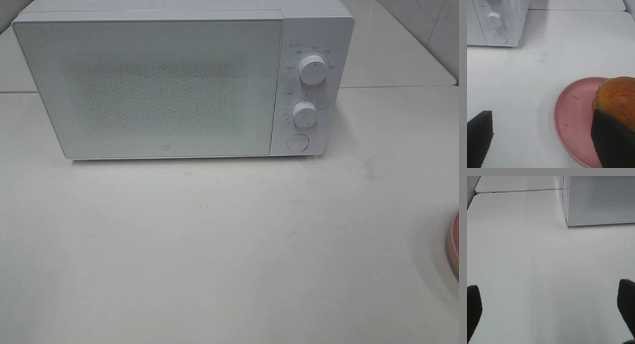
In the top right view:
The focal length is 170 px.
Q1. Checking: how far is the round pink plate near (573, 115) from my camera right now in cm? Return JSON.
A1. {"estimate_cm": 38.3}

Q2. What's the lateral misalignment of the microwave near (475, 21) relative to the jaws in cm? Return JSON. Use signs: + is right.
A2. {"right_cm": -16.8}

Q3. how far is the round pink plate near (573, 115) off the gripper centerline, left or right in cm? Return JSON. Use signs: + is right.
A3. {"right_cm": 7.3}

